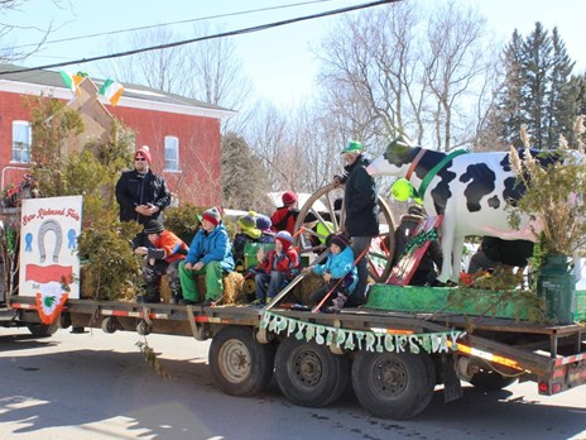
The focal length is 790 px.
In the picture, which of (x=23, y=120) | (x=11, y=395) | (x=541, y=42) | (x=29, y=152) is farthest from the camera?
(x=541, y=42)

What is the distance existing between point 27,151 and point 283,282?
486cm

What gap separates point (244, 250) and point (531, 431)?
14.0 ft

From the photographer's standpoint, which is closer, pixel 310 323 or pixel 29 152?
pixel 310 323

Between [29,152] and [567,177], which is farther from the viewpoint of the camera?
[29,152]

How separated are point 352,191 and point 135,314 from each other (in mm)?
2993

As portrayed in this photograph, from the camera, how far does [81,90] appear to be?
479 inches

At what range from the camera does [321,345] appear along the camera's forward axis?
8089 millimetres

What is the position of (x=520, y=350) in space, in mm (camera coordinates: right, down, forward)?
(2015, 1156, 6890)

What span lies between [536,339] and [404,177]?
2.42 meters

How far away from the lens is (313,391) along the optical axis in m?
8.09

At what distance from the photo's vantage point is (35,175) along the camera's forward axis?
11012 mm

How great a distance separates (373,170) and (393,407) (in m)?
2.82

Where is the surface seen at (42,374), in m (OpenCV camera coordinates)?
(-3.14, 1.94, 10.05)

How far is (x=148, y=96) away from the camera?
34.6 meters

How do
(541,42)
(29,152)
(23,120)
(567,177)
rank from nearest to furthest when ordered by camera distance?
(567,177)
(29,152)
(23,120)
(541,42)

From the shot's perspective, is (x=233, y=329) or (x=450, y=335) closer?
(x=450, y=335)

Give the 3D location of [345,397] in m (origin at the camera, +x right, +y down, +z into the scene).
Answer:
(0.58, 1.96, 8.70)

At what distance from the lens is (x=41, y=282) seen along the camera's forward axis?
10.6 meters

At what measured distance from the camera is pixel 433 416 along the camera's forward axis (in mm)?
7841

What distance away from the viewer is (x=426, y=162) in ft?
28.7

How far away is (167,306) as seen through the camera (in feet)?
30.3

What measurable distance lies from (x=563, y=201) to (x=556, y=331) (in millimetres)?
1156
